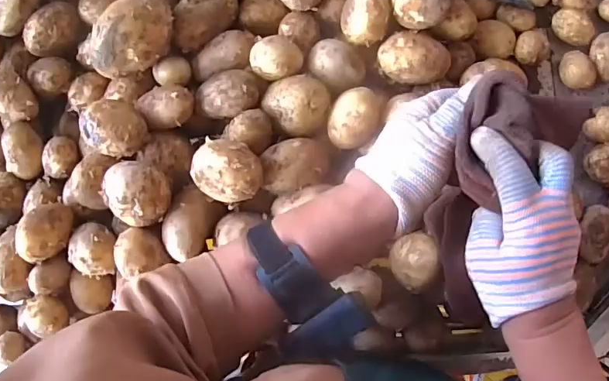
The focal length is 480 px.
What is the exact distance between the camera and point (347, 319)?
330mm

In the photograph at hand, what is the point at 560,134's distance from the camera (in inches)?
14.03

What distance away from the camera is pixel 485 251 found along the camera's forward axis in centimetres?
30.3

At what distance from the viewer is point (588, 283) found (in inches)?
19.51

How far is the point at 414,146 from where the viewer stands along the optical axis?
315 millimetres

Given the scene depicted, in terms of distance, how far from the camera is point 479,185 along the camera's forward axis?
0.304 meters

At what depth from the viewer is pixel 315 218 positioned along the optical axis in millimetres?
325
